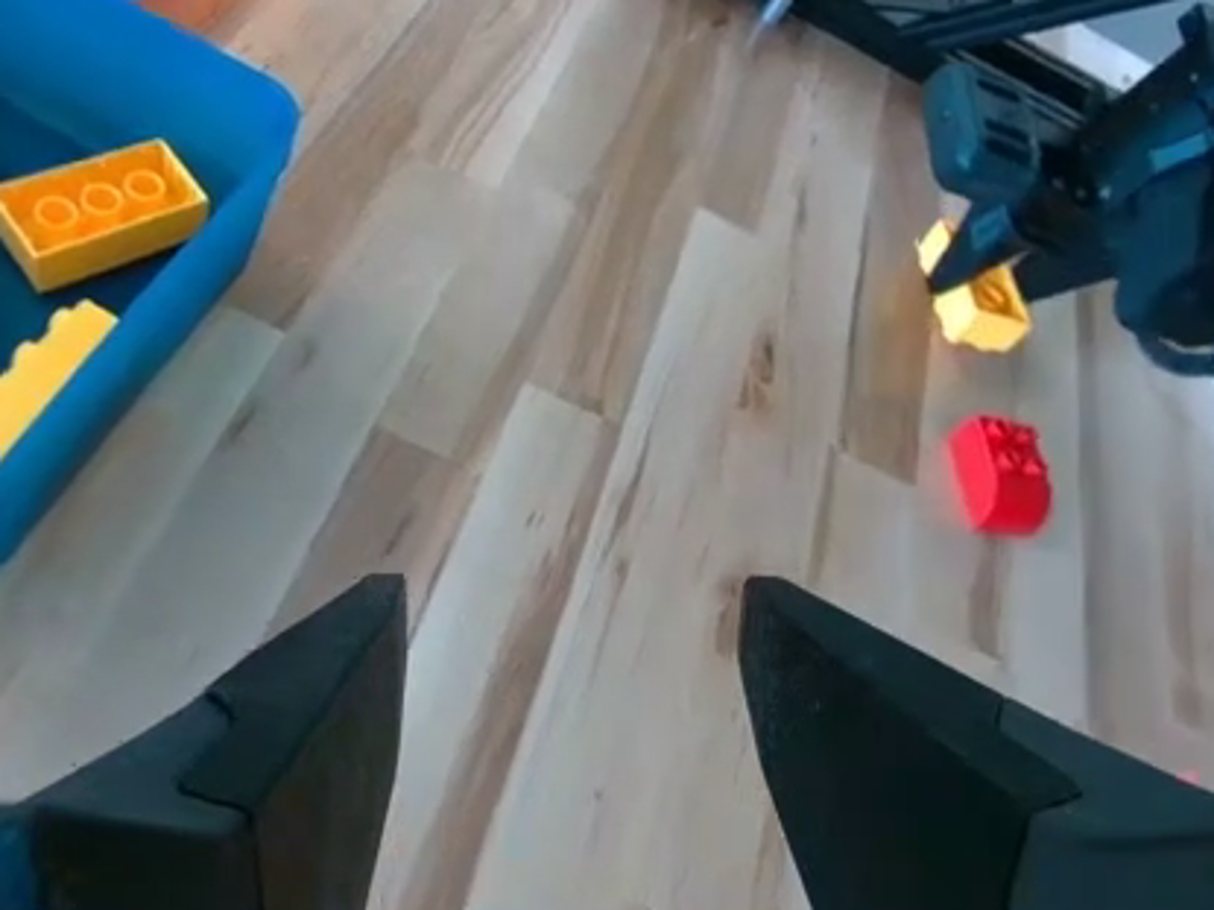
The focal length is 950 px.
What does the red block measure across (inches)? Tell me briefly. I'd estimate 1.5 in.
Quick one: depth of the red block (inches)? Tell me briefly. Close to 15.8 in.
